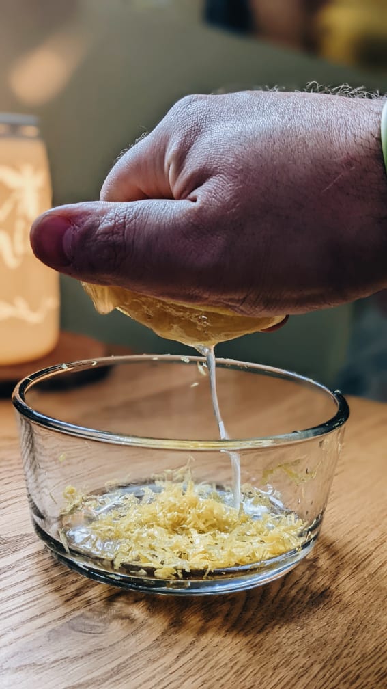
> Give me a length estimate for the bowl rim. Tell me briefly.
14.6 cm or so.
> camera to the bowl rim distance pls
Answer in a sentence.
The camera is 46.3 cm from the bowl rim.
